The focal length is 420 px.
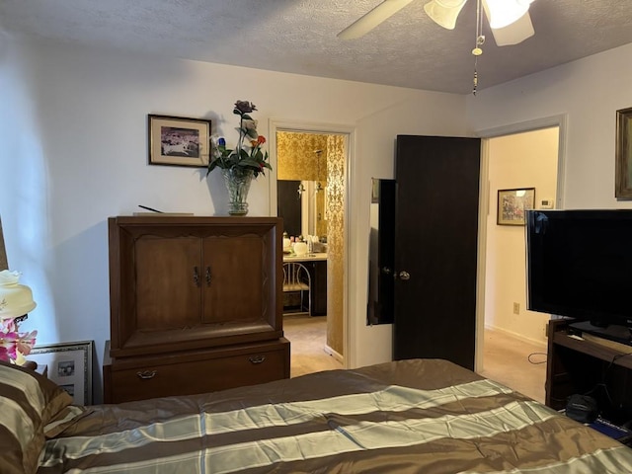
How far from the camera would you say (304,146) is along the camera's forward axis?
5754 mm

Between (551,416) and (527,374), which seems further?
(527,374)

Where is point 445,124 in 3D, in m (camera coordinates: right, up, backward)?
(1.14, 0.98, -3.70)

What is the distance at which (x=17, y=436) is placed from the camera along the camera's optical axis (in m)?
1.07

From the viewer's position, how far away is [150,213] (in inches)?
99.3

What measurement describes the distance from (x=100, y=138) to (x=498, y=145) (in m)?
4.17

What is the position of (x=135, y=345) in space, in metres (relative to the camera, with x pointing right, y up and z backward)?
(-0.99, -0.60, -2.32)

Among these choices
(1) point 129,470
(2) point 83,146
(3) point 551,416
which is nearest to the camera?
(1) point 129,470

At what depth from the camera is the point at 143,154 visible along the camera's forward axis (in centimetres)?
280

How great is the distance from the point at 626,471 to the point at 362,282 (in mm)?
2401

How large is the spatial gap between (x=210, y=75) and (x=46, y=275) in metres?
1.68

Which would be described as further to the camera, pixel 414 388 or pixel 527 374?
pixel 527 374

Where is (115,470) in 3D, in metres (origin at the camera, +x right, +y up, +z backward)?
(-0.54, -0.63, -1.13)

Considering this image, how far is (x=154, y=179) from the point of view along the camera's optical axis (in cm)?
283

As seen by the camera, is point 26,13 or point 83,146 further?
point 83,146

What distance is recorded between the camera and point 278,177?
577cm

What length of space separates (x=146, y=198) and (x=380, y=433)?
2167 mm

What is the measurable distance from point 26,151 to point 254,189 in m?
1.41

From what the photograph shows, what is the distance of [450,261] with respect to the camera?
3590 mm

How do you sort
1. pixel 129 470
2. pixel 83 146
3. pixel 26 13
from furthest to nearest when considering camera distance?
pixel 83 146 > pixel 26 13 > pixel 129 470

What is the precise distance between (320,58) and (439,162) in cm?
135

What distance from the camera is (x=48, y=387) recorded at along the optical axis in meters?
1.42

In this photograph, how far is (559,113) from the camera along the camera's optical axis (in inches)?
117
